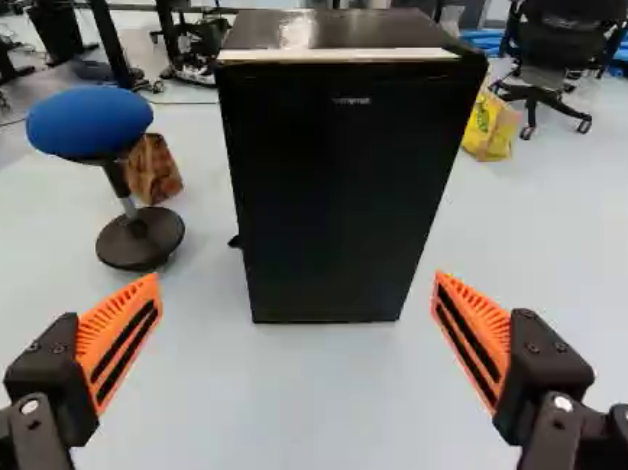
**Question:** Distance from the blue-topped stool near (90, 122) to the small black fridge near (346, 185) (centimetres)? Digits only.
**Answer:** 66

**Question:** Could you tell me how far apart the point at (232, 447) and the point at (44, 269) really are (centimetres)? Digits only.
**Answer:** 92

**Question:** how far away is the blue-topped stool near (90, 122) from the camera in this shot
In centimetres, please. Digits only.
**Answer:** 81

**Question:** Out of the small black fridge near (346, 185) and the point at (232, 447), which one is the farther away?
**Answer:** point at (232, 447)

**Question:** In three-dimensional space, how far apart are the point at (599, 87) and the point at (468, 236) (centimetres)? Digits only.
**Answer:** 207

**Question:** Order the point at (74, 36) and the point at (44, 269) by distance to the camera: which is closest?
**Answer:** point at (44, 269)

